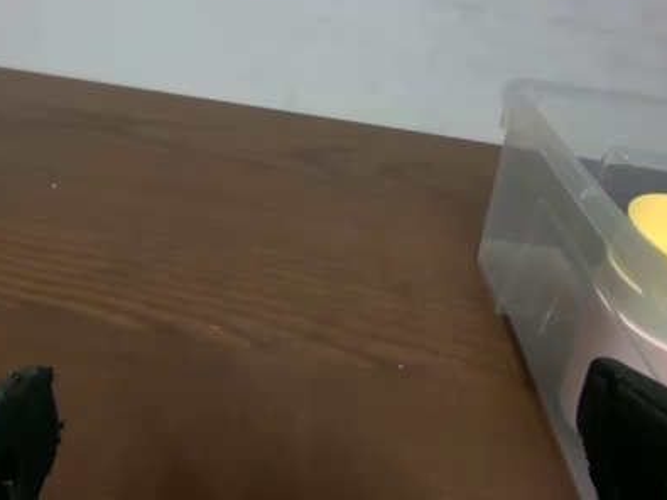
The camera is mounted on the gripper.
(1) Horizontally speaking, is the container seen at (532, 232) right of the tool tip?
Solution: yes
(2) What's the along-axis gap between the gripper tips and the container seen at (532, 232)? (Unit: meters)
Solution: Roughly 0.205 metres.
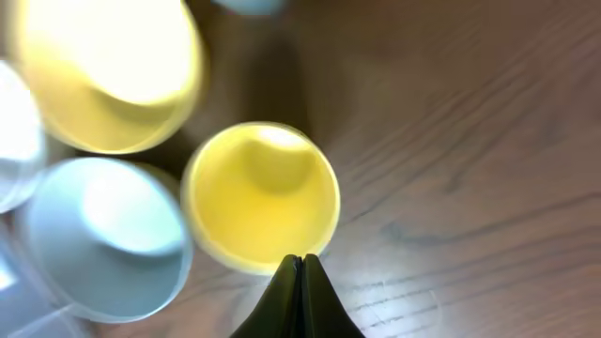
(3) Horizontally speaking, is the yellow cup right of the tool tip?
Solution: no
(4) What's the along-axis gap between the gripper tips and the yellow bowl seen at (104, 75)? (Unit: meters)
Solution: Roughly 0.165 metres.
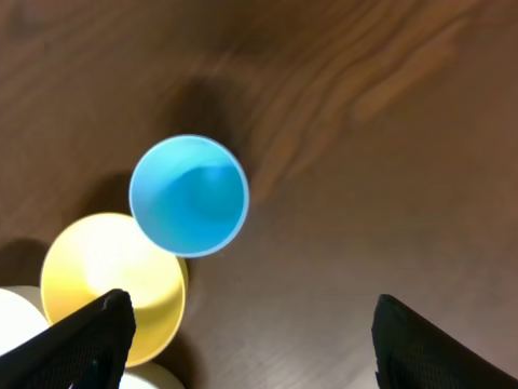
(5) Horizontally speaking, is the blue cup seen at (189, 195) right of the tool tip?
Solution: no
(6) What's the along-axis gap between the gripper tips and the blue cup seen at (189, 195)? (Unit: meters)
Solution: Roughly 0.198 metres.
